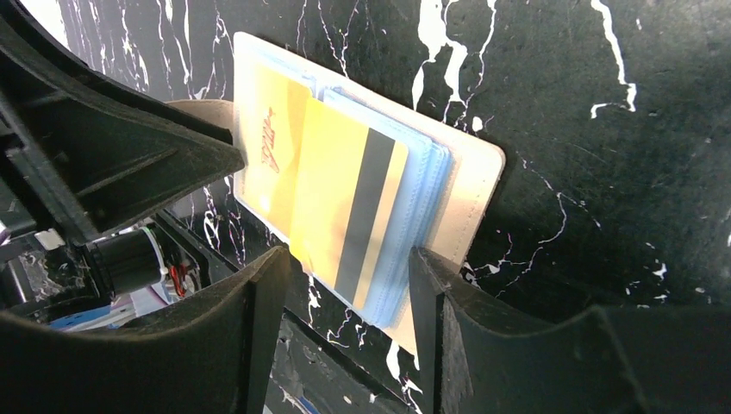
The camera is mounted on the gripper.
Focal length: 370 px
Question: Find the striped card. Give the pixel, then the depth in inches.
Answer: 350,198, 6.4 inches

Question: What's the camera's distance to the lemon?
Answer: not in frame

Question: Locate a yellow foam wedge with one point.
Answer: not in frame

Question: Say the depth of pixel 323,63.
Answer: approx. 6.5 inches

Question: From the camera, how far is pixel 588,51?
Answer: approx. 3.8 inches

